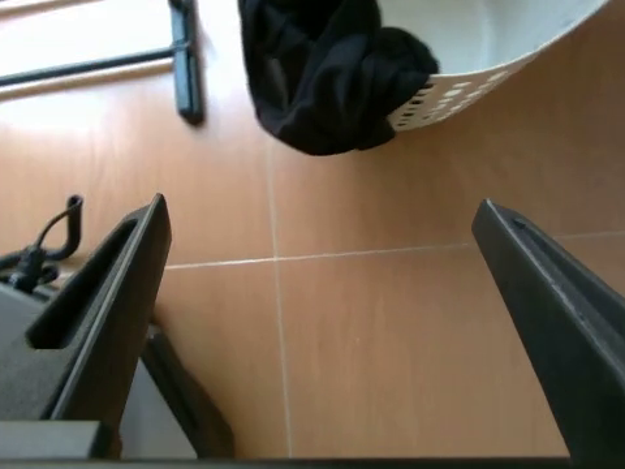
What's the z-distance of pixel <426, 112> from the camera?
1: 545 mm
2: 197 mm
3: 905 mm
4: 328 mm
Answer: 1: 545 mm
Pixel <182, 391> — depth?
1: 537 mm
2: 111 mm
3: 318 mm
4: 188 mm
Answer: 1: 537 mm
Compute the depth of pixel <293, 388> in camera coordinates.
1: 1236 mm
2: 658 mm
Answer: 2: 658 mm
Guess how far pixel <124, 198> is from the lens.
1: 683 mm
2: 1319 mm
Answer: 1: 683 mm
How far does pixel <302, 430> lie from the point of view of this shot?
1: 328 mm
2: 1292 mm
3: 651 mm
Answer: 3: 651 mm
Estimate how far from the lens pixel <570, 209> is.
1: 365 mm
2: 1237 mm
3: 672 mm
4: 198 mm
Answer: 3: 672 mm
